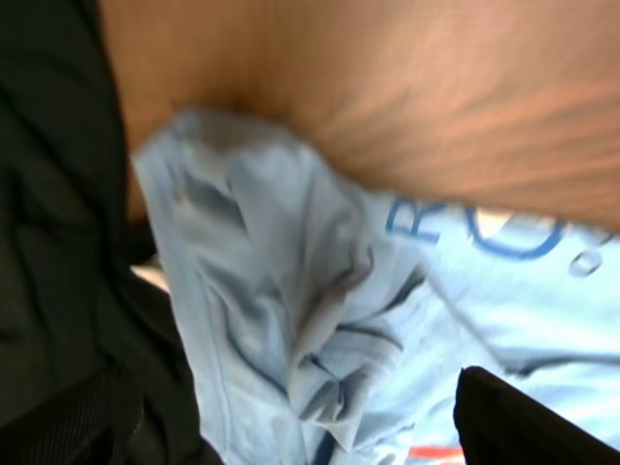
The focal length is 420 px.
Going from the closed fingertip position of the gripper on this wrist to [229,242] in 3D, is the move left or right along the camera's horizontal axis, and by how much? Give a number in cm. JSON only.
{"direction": "left", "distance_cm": 4.3}

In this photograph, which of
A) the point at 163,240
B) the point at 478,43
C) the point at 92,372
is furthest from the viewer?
the point at 92,372

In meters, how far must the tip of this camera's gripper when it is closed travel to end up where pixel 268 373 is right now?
0.19

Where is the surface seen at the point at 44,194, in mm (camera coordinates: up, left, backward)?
(23, 159, -245)

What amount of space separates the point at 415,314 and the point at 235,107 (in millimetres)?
168

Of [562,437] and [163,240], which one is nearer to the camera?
[562,437]

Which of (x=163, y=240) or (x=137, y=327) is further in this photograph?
(x=137, y=327)

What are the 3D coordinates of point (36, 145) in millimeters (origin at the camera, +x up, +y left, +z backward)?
(51, 159, -238)

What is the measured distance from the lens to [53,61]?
0.735ft

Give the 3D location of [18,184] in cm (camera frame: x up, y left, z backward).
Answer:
(2.9, 17.3, -24.2)

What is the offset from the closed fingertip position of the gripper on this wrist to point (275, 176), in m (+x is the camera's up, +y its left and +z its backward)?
(0.065, 0.015, -0.134)

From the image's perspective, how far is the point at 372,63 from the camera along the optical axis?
22.6 cm

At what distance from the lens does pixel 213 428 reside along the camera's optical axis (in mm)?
283

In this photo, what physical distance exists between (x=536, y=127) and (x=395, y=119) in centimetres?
7.6

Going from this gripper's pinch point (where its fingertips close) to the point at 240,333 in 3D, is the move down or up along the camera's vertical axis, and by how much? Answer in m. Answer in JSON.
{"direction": "down", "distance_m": 0.029}

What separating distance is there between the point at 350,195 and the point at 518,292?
12.2 cm

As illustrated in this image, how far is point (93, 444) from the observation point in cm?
7.6

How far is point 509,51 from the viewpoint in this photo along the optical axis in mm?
218

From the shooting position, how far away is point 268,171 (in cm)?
22.8

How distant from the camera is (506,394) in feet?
0.25

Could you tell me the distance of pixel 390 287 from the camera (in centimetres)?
26.9

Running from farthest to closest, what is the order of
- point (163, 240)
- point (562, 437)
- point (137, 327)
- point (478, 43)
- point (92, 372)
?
point (92, 372) → point (137, 327) → point (163, 240) → point (478, 43) → point (562, 437)

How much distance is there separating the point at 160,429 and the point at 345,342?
16.7 centimetres

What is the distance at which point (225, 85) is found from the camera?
0.773 feet

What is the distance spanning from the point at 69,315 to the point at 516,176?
0.29 m

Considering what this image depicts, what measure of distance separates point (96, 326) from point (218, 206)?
0.12 metres
